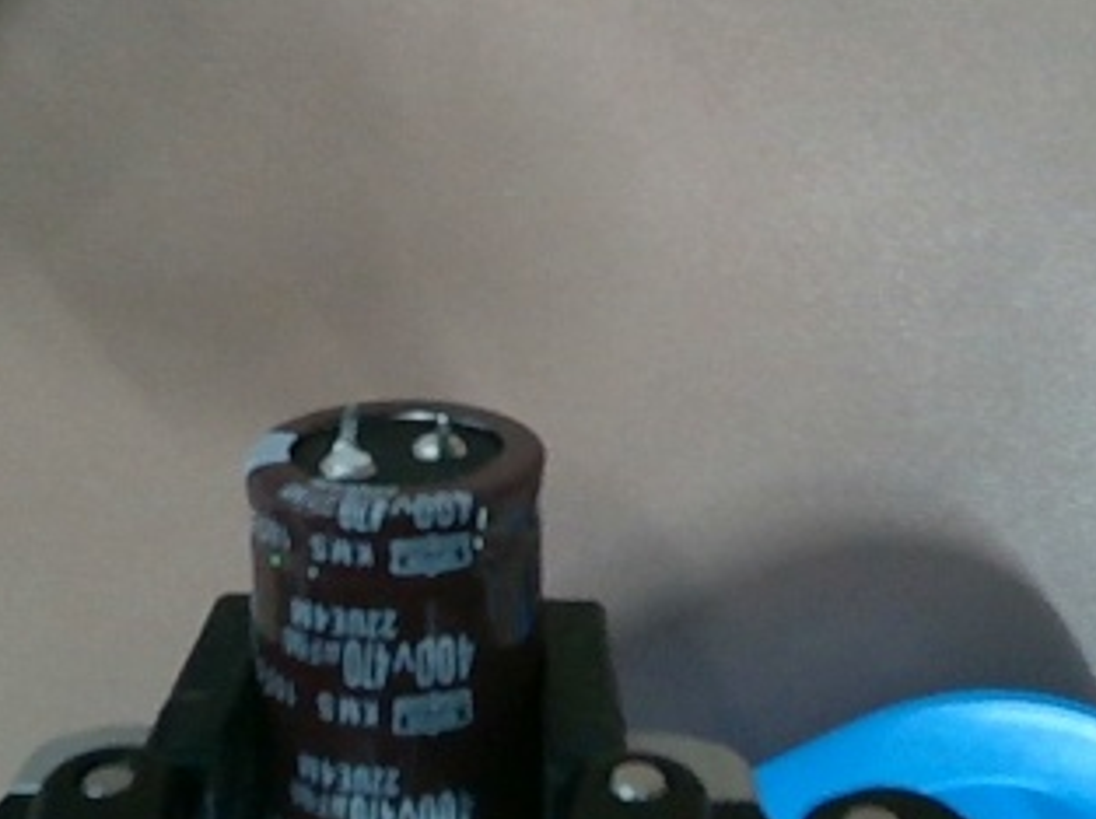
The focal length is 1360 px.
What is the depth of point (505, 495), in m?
0.129
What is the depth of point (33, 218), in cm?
20.7
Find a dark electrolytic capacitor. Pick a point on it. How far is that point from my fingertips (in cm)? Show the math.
Where the fingertips would meet: at (405, 723), depth: about 16.4 cm
Dark electrolytic capacitor: at (397, 509), depth: about 12.3 cm
Forward = object depth - fingertip depth = 12.3 - 16.4 = -4.1 cm
Right of the fingertips: about 0.2 cm
Down from the fingertips: about -3.5 cm
Straight-line distance = sqrt(forward^2 + right^2 + down^2) = sqrt((-4.1)^2 + 0.2^2 + (-3.5)^2) = 5.4 cm
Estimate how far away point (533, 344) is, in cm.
20.5
